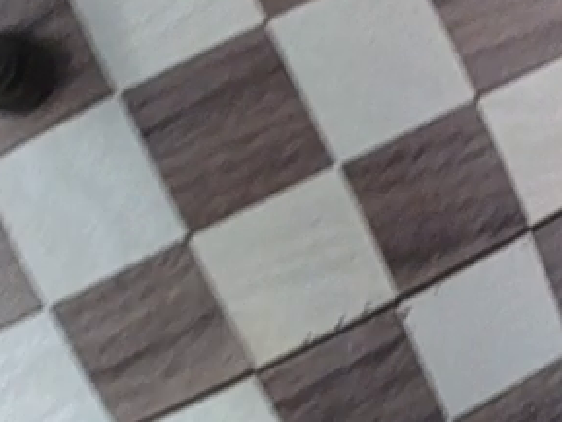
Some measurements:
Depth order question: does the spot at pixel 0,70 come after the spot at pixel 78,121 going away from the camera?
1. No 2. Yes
1
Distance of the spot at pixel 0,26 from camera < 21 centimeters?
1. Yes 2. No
1
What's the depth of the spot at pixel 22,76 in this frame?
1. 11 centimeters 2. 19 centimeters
1
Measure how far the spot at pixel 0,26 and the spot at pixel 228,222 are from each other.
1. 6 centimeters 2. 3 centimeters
1
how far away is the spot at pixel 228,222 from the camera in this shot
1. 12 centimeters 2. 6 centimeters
1
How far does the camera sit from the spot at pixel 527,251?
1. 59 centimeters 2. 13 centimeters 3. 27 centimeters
2
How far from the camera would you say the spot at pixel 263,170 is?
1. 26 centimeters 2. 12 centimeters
2
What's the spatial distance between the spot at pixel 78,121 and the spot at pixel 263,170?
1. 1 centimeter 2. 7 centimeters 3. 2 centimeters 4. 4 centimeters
4
